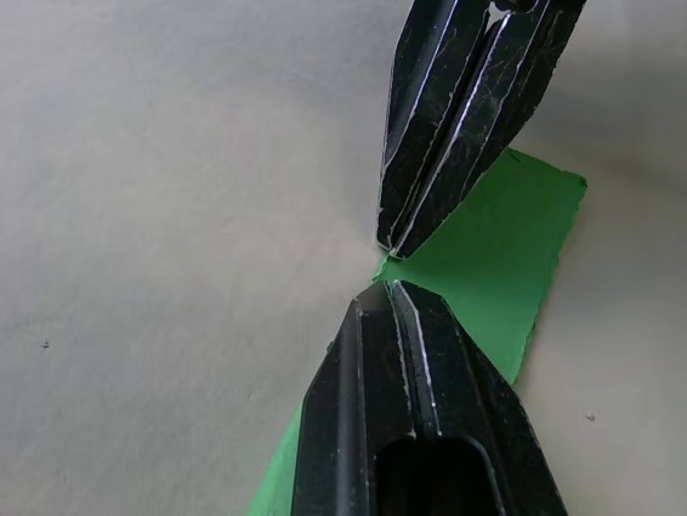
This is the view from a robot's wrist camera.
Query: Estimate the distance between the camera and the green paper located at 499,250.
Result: Roughly 0.111 m from the viewpoint.
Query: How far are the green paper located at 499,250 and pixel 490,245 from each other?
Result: Around 0.002 m.
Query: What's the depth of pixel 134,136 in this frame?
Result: Depth: 0.116 m.
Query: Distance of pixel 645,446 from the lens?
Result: Approximately 0.096 m.
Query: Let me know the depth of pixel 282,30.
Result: Looks like 0.136 m.
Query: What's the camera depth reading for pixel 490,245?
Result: Around 0.111 m.
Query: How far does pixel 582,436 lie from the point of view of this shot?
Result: Pixel 582,436 sits about 0.096 m away.
